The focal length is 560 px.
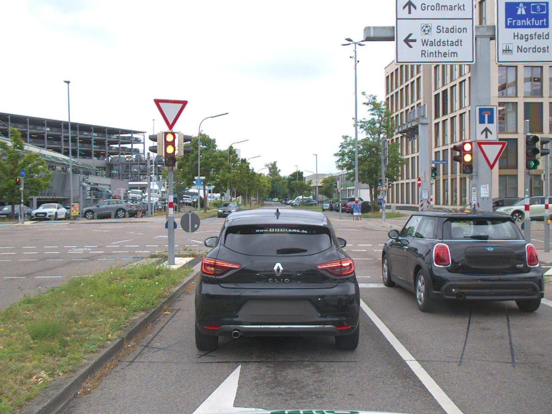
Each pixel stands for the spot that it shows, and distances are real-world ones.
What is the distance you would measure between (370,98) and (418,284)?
50452mm

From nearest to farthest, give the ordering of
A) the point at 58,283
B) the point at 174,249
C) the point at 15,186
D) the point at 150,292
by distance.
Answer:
the point at 150,292 < the point at 58,283 < the point at 174,249 < the point at 15,186

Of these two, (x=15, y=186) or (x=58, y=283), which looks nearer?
(x=58, y=283)

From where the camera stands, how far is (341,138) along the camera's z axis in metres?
59.4

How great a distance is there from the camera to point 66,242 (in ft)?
71.0

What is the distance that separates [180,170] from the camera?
56222 millimetres

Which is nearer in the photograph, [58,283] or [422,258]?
[422,258]

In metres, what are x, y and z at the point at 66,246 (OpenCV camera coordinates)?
(-7.50, 1.33, 20.11)

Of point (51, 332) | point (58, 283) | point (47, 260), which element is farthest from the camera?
point (47, 260)

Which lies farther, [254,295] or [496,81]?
[496,81]

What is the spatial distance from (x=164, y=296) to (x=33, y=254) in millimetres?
10681

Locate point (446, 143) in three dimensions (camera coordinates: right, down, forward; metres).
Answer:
(21.13, -7.52, 68.59)

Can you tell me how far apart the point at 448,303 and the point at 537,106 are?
54883 mm

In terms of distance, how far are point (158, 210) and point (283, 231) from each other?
170 ft

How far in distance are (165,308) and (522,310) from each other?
509cm

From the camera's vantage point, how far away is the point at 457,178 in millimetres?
64621

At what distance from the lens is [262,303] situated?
5.36 m

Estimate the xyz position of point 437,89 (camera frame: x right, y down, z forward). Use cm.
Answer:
(2061, -1430, 7048)

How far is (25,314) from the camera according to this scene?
22.9 feet

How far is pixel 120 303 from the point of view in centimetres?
772

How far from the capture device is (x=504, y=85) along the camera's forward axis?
203 ft

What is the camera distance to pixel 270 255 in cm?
540

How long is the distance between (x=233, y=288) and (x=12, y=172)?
140 ft
